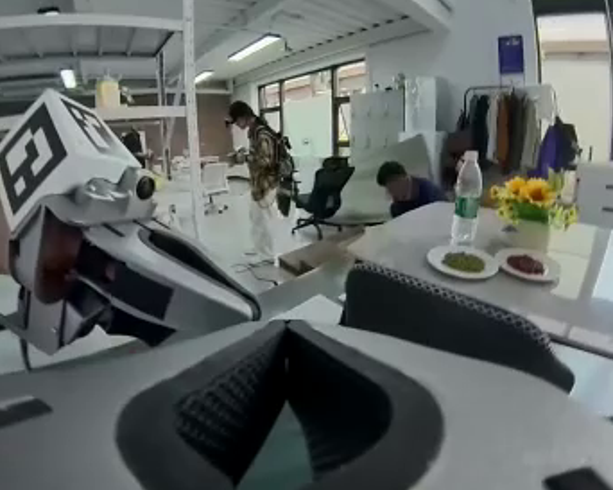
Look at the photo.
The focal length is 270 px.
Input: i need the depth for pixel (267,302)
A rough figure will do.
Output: I'd say 174 centimeters.
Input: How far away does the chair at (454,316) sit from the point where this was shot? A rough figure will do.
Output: Looks like 34 centimeters.
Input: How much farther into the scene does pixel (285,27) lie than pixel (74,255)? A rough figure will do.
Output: Pixel (285,27) sits 308 centimeters further back.
